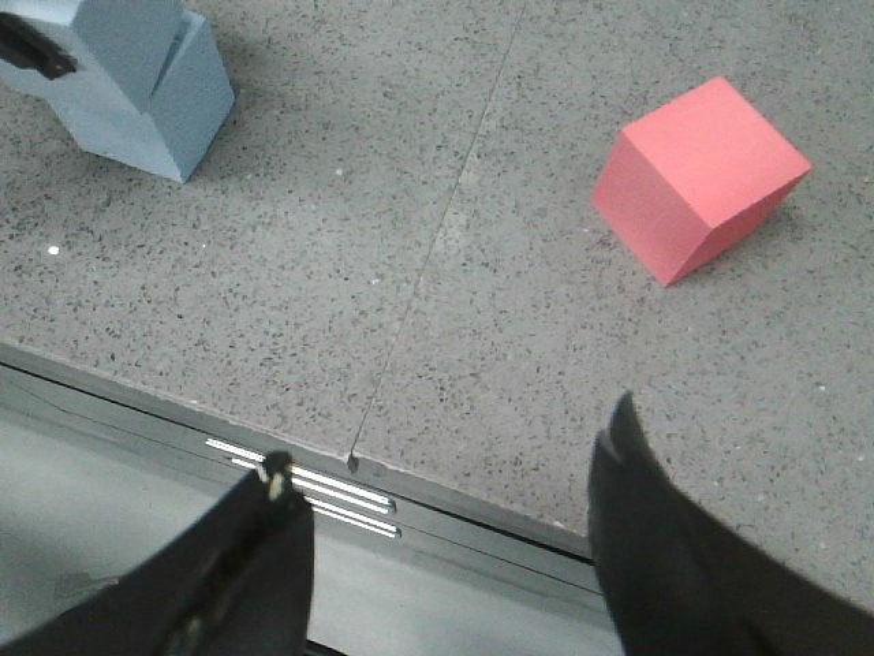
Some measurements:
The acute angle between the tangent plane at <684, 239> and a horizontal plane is 89 degrees.
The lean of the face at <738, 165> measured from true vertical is 90 degrees.
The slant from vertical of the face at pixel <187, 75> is 0 degrees.
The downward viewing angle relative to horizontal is 68 degrees.
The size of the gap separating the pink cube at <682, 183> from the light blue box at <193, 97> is 197 mm.
